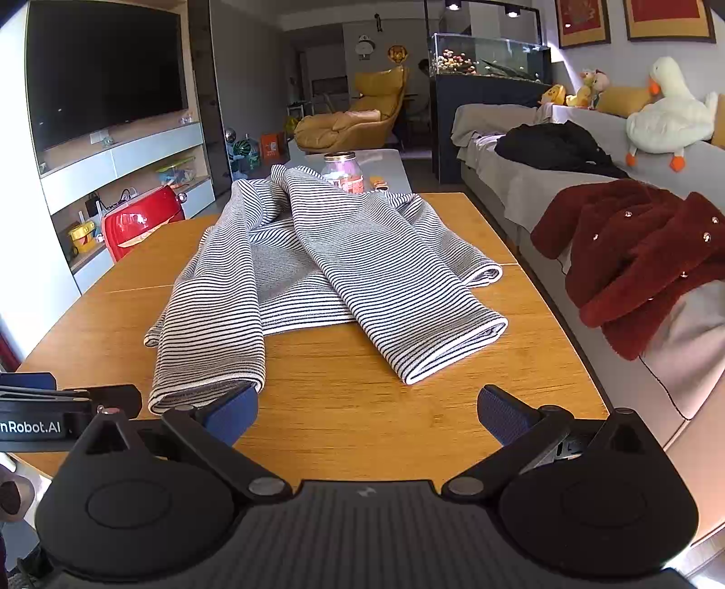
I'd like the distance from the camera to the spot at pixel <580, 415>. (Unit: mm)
about 179 mm
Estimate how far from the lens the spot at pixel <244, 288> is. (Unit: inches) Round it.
about 11 in
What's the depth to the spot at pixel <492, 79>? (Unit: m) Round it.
about 2.03 m
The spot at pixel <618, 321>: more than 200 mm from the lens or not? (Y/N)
Y
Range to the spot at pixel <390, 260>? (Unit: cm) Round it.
about 33 cm
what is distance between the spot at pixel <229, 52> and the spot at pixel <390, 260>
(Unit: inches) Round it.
about 164 in
